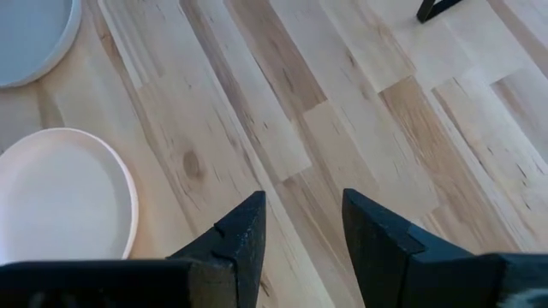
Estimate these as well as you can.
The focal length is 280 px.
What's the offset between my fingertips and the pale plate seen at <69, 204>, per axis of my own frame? 23.9 cm to the left, then 10.1 cm down, then 16.5 cm forward.
